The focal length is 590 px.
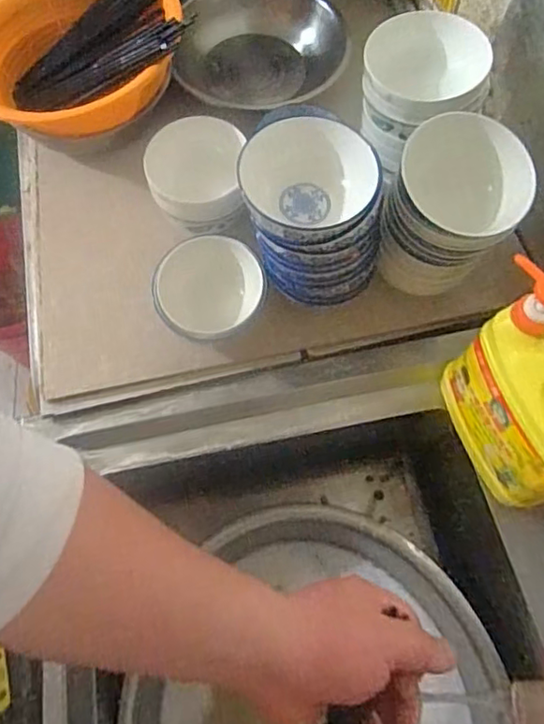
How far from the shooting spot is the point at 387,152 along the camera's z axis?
62.1cm

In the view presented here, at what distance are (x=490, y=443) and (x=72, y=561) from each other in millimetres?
418

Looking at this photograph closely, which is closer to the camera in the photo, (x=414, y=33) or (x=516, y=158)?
(x=516, y=158)

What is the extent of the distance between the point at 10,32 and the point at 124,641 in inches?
28.60

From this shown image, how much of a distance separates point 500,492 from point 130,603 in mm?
413

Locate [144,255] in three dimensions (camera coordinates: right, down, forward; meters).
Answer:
(-0.159, -0.142, 0.712)

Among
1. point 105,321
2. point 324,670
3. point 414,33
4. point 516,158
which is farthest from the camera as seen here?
point 105,321

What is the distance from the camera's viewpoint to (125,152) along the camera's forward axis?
75.6 cm

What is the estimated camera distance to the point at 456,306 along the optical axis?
0.726 metres

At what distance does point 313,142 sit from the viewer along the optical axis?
1.772 ft

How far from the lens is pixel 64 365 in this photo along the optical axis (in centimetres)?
68.2

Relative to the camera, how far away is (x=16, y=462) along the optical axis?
1.120ft

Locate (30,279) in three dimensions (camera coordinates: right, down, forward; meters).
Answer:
(-0.314, -0.117, 0.740)

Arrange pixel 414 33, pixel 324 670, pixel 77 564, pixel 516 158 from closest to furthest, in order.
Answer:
pixel 77 564 → pixel 324 670 → pixel 516 158 → pixel 414 33

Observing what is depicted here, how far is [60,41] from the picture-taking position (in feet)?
2.348

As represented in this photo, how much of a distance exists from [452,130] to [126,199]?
16.40 inches

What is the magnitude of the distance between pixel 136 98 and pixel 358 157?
297 mm

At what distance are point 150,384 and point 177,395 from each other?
0.033 metres

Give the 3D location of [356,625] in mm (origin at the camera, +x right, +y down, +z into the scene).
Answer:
(48, 147, 435)

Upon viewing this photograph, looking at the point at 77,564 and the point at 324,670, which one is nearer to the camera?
the point at 77,564

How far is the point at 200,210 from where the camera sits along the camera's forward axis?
26.00 inches

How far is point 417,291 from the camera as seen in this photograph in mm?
693
